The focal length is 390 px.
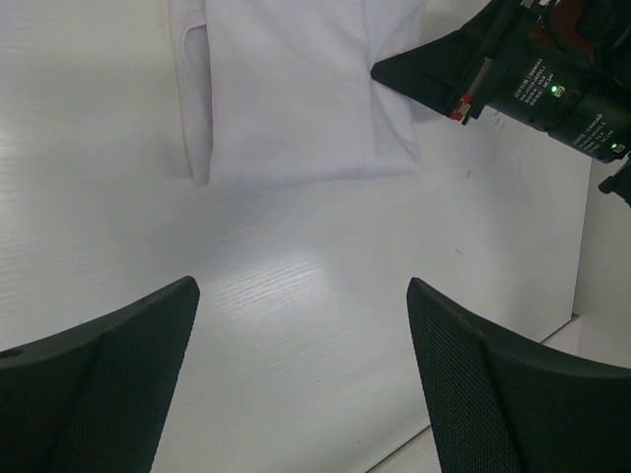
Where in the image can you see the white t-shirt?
(296,89)

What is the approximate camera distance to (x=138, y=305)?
0.11 m

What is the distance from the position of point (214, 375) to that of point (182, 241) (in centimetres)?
12.0

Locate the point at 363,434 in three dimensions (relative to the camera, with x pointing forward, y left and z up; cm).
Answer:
(45.6, -5.7, -23.0)

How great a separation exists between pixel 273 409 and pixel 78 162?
0.27m

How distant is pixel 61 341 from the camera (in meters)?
0.09

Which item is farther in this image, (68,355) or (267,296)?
(267,296)

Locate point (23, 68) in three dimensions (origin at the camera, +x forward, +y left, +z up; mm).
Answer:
(215, 164, 96)

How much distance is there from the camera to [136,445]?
0.10 meters

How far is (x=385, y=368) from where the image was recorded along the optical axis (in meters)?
0.45

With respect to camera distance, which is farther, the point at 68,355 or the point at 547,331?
the point at 547,331

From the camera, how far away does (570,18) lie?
1.476 ft

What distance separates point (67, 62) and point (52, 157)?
2.22 inches

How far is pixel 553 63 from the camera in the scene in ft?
0.92

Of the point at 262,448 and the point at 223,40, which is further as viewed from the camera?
the point at 262,448

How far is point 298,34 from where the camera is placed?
0.28m

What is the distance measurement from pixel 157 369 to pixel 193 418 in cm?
24.3

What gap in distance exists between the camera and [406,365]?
0.48 metres
